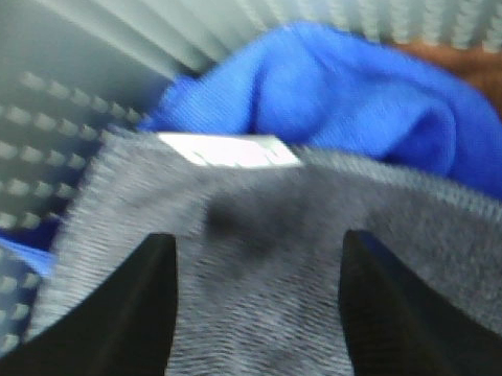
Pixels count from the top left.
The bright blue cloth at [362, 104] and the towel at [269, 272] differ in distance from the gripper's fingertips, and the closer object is the towel.
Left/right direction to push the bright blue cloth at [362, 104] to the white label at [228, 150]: left.
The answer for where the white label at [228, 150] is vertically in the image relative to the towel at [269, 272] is up.
